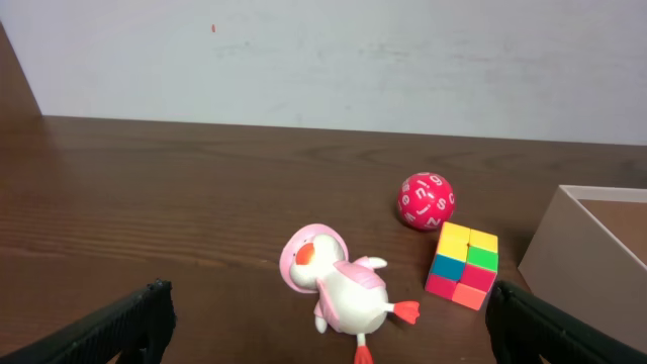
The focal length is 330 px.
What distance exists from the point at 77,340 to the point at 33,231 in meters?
0.394

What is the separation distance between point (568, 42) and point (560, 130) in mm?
159

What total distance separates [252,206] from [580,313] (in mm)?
332

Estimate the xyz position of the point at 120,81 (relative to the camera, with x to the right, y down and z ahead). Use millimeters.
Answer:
(-357, -176, 565)

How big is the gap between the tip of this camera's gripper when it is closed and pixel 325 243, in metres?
0.185

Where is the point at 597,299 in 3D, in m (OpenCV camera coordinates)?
(0.193, 0.083, 0.231)

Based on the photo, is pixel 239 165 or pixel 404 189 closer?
pixel 404 189

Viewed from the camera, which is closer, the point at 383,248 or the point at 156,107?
the point at 383,248

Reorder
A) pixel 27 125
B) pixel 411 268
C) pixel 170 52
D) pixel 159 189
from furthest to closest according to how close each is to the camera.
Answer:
1. pixel 27 125
2. pixel 170 52
3. pixel 159 189
4. pixel 411 268

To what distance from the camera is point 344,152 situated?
1.768 feet

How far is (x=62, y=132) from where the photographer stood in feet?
1.821

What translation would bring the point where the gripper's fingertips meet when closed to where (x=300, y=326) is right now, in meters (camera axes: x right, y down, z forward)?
(-0.020, 0.084, 0.174)

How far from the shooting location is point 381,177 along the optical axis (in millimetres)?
475

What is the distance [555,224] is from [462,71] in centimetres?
34.8

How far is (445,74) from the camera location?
21.60 inches

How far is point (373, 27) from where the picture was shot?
1.680ft

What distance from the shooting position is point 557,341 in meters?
0.067

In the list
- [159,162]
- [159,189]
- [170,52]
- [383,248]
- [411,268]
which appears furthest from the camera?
[170,52]

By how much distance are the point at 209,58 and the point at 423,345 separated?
1.689 feet

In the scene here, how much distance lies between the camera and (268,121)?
603 millimetres

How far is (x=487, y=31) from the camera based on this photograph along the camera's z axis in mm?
511

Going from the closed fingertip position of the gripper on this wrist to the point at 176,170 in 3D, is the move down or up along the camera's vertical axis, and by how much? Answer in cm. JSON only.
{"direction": "up", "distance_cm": 5.2}

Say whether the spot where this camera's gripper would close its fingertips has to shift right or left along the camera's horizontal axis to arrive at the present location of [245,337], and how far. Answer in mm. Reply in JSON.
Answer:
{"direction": "left", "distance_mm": 63}

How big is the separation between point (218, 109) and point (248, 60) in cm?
10.8

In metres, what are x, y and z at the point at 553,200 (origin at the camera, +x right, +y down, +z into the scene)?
(0.199, 0.016, 0.285)

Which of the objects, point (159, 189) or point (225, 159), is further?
point (225, 159)

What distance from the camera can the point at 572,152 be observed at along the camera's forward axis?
0.578 metres
